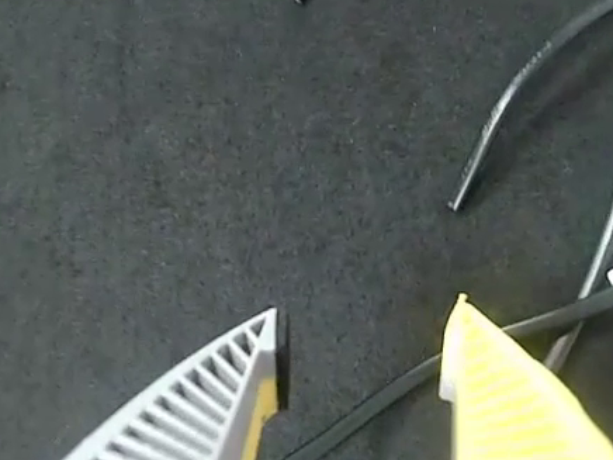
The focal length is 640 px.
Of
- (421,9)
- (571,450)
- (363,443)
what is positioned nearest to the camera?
(571,450)

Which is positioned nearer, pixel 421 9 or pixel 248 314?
pixel 248 314

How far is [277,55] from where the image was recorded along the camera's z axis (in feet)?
0.72

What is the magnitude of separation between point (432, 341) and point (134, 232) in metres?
0.10

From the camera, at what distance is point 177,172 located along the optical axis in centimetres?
21.2

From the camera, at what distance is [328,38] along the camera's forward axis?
21.8 centimetres

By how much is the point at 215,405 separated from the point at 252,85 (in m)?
0.14

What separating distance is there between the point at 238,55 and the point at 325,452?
0.443ft

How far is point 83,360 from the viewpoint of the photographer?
0.640 feet

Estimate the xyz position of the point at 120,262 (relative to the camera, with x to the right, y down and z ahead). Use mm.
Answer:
(-59, 10, 205)

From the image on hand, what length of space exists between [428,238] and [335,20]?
0.284 ft

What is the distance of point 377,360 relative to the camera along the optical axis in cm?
17.5

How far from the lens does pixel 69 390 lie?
7.59 inches

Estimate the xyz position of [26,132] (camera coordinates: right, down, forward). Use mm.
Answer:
(-101, -35, 233)

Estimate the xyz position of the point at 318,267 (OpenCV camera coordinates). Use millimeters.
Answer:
(4, 11, 189)

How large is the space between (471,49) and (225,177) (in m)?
0.09

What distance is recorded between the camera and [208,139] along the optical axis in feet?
0.70

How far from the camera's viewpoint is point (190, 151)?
0.702ft

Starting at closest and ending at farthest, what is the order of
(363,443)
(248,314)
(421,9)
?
(363,443)
(248,314)
(421,9)

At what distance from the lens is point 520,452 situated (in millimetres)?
90

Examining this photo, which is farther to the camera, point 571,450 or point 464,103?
point 464,103

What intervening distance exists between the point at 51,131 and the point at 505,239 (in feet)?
0.53

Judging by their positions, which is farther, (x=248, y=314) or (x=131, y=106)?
(x=131, y=106)
